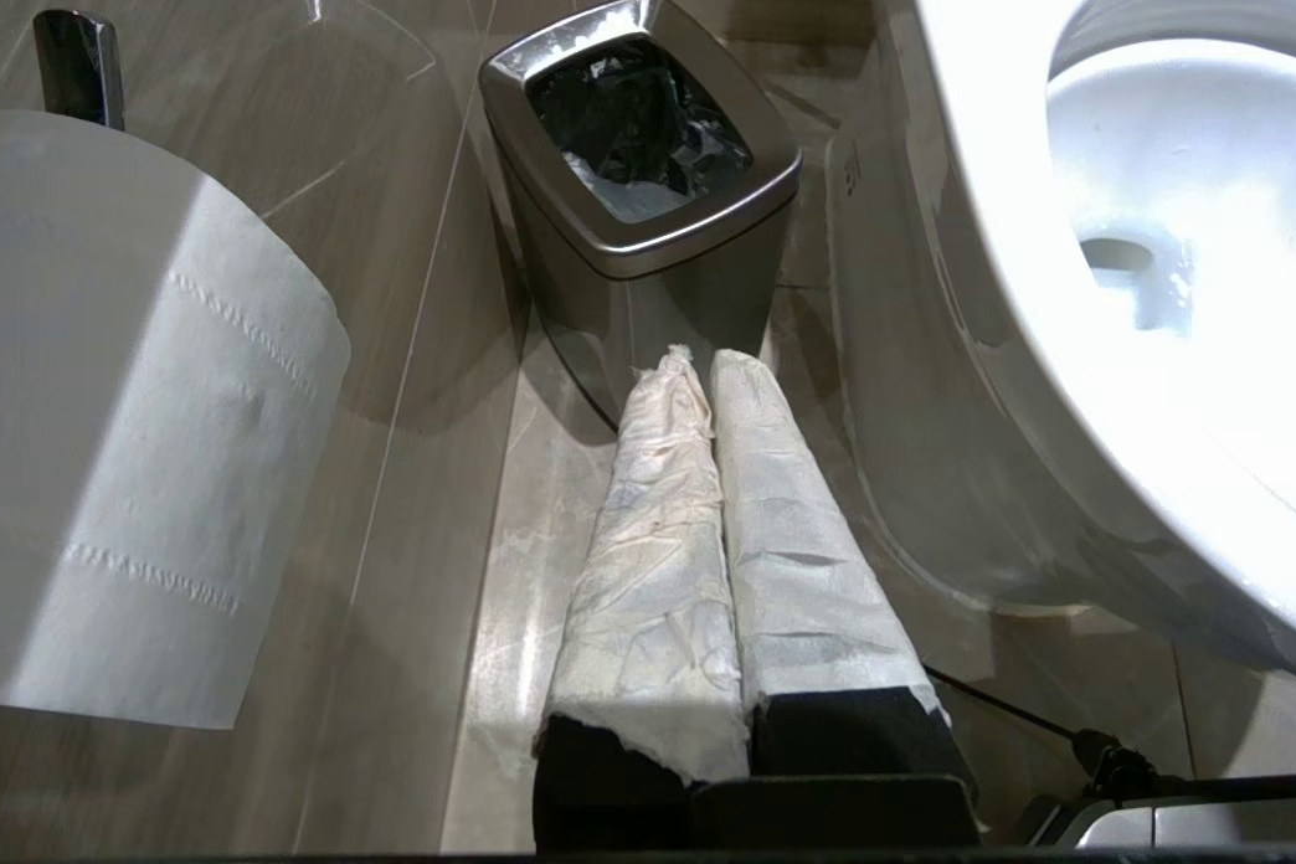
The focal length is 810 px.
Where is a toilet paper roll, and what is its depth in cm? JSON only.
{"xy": [56, 417], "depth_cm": 12.7}
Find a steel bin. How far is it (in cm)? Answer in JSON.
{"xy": [639, 157], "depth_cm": 66.1}
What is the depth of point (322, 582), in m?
0.404
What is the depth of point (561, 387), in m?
0.789
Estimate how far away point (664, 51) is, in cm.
61.1
